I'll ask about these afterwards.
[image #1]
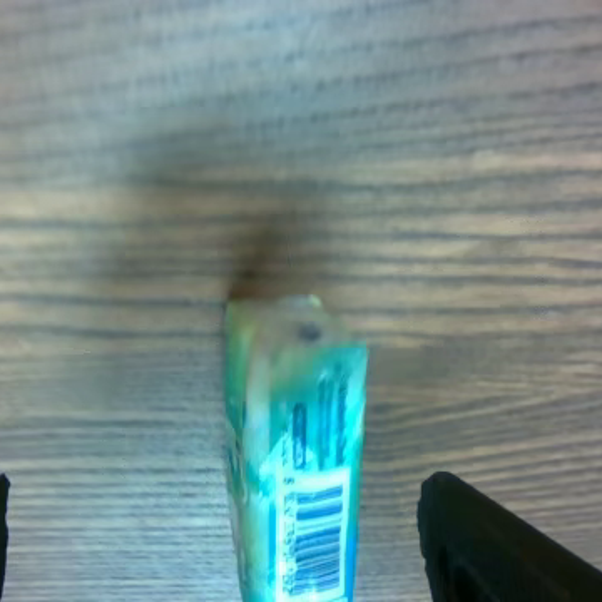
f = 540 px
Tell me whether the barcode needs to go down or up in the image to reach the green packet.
up
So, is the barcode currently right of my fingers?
yes
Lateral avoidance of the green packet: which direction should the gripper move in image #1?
left
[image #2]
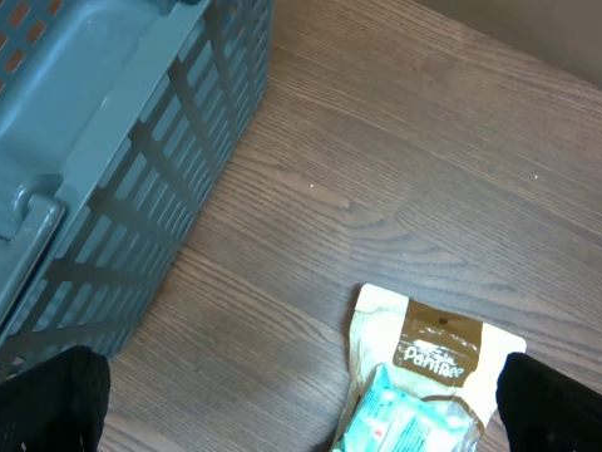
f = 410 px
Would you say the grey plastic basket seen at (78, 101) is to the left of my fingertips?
yes
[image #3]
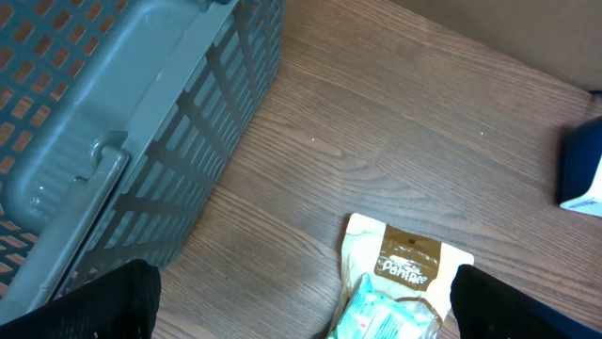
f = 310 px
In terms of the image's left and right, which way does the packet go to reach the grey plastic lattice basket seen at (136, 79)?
left
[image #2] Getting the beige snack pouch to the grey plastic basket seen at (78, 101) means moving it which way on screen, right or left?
left
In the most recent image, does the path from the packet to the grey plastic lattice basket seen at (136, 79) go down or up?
up
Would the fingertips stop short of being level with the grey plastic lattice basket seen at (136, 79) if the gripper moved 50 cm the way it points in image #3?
no
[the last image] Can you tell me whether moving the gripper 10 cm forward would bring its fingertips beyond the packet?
no
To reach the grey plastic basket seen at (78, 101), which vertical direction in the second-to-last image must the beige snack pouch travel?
up
